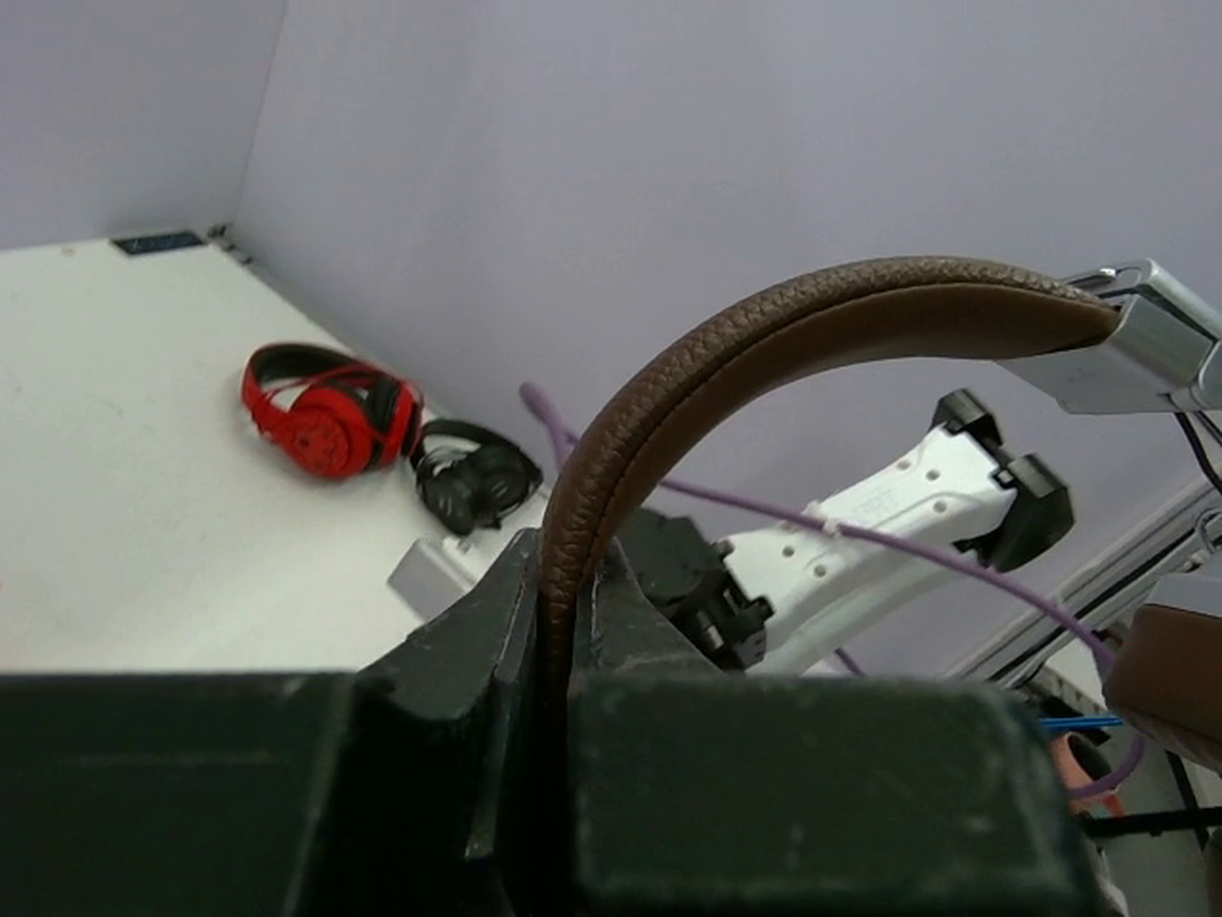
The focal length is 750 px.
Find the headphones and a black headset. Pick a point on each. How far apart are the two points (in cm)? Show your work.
Headphones: pixel (354, 419), depth ≈ 67.5 cm
Black headset: pixel (478, 482), depth ≈ 73.0 cm
Difference across the image ≈ 11.9 cm
Depth difference = 73.0 - 67.5 = 5.5 cm
Total distance = √(difference across the image² + depth difference²) = √(11.9² + 5.5²) = 13.1 cm
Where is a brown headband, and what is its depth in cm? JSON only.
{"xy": [888, 306], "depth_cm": 11.5}
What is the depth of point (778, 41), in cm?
66.1
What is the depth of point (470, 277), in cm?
86.7
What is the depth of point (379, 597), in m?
0.647
